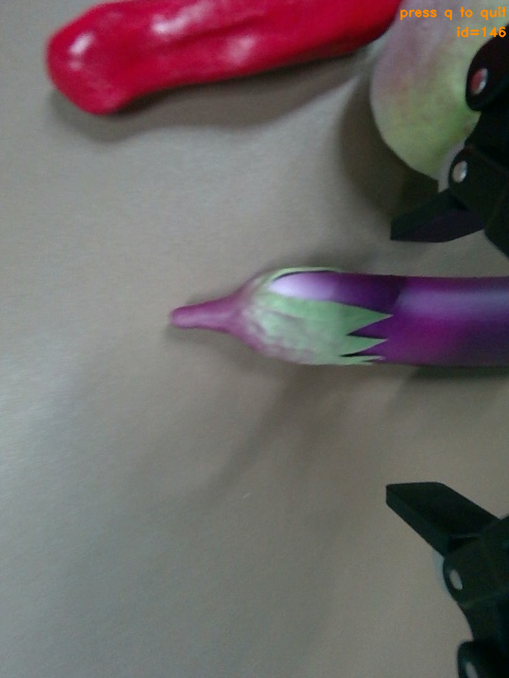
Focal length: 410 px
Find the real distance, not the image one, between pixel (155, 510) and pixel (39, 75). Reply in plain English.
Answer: Close to 17.4 centimeters.
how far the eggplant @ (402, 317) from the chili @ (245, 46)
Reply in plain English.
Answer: roughly 11.2 centimeters
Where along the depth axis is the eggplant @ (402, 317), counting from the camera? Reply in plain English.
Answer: The depth is 14.5 centimeters.
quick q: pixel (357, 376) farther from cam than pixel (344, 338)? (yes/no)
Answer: Yes.
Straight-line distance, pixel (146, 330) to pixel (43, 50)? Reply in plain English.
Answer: Around 10.8 centimeters.
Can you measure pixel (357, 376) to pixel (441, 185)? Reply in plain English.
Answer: The distance is about 9.0 centimeters.
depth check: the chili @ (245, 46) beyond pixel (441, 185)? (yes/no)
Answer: Yes.
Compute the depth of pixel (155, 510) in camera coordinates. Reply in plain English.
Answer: Pixel (155, 510) sits about 17.2 centimeters away.
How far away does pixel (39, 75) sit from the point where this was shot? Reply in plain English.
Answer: Somewhere near 14.9 centimeters.
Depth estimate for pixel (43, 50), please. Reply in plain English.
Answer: About 14.9 centimeters from the camera.
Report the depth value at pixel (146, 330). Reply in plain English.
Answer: Around 16.5 centimeters.
